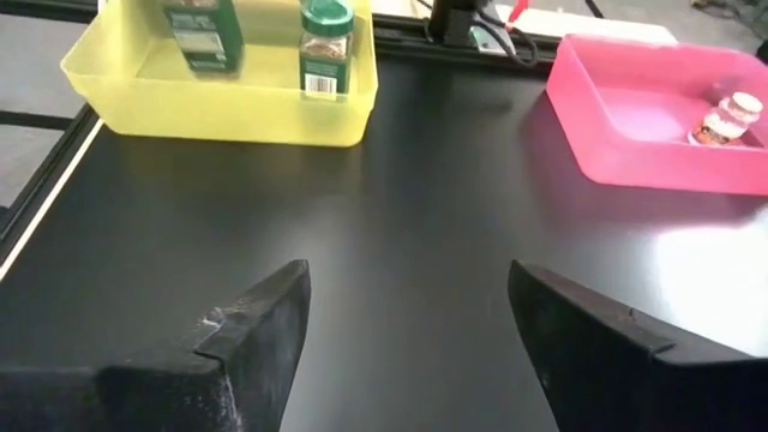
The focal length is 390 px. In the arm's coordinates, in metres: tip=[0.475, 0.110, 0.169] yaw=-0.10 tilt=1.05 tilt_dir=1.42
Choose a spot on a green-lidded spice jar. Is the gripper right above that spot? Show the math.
Green-lidded spice jar: at (201, 18)
Spot straight below the gripper: (371, 420)
Error right in the picture ~ -0.171 m
Error up in the picture ~ 0.310 m
Picture right, in the arm's axes = (cos(yaw), sin(yaw)) = (cos(-0.10), sin(-0.10)) = (0.995, -0.100)
Picture up, in the arm's axes = (-sin(yaw), cos(yaw)) = (0.100, 0.995)
Move = error right * picture right + error up * picture up = -0.171 * (0.995, -0.100) + 0.310 * (0.100, 0.995) = (-0.139, 0.326) m
New position = tip + move = (0.475, 0.110) + (-0.139, 0.326) = (0.336, 0.436) m
Length of the move = sqrt((-0.139)**2 + 0.326**2) = 0.354 m
Lined up (within 0.02 m)? 0.354 >= 0.02, so no
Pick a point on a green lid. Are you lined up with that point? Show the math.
Green lid: at (327, 18)
Spot straight below the gripper: (371, 420)
Error right in the picture ~ -0.051 m
Error up in the picture ~ 0.269 m
Picture right, in the arm's axes = (cos(yaw), sin(yaw)) = (cos(-0.10), sin(-0.10)) = (0.995, -0.100)
Picture up, in the arm's axes = (-sin(yaw), cos(yaw)) = (0.100, 0.995)
Move = error right * picture right + error up * picture up = -0.051 * (0.995, -0.100) + 0.269 * (0.100, 0.995) = (-0.024, 0.273) m
New position = tip + move = (0.475, 0.110) + (-0.024, 0.273) = (0.451, 0.383) m
Length of the move = sqrt((-0.024)**2 + 0.273**2) = 0.274 m
Lined up (within 0.02 m)? 0.274 >= 0.02, so no
